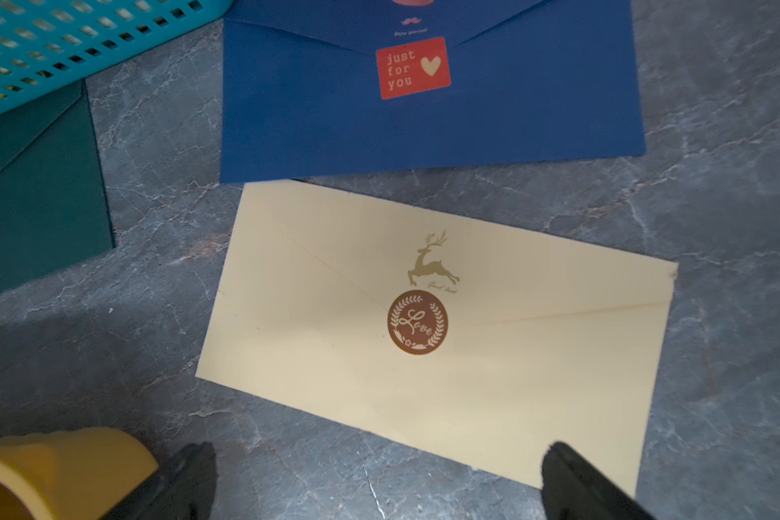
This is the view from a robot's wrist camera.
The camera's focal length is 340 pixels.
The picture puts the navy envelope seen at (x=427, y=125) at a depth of 180 millimeters.
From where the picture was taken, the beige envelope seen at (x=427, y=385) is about 171 millimeters away.
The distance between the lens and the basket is 165 millimeters.
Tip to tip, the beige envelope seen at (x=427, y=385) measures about 222 millimeters.
